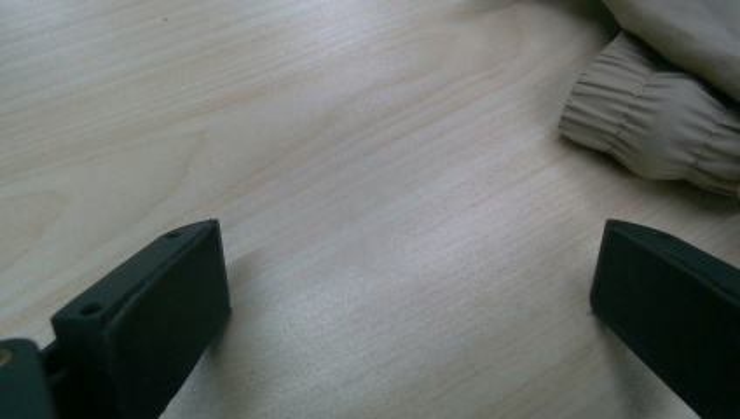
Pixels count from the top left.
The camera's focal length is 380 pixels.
How far is point (440, 334) from me, looking through this camera in cm?
Answer: 10.3 cm
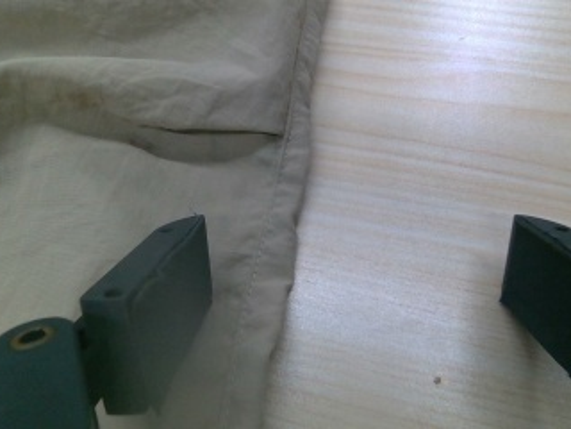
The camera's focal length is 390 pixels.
How far is point (355, 361) from me, looking through this camera in cm?
Answer: 10.2 cm
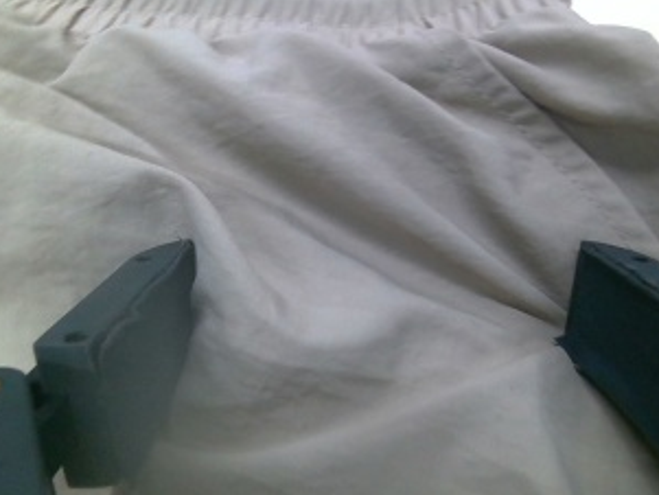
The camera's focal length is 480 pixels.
How far is point (233, 71) from me, looking through this camera in cm?
Answer: 16.2 cm
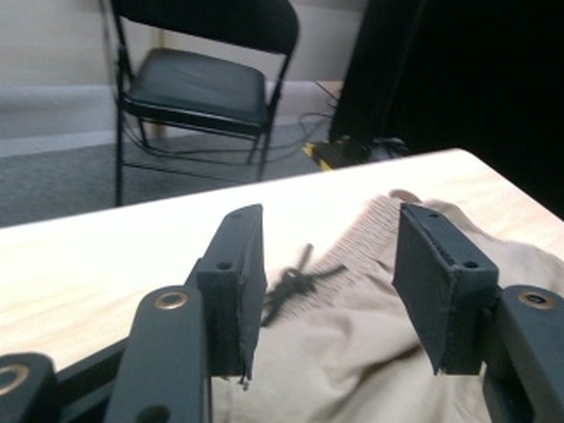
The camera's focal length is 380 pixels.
How far is point (540, 87) from me, looking through this camera in cm?
Answer: 114.1 cm
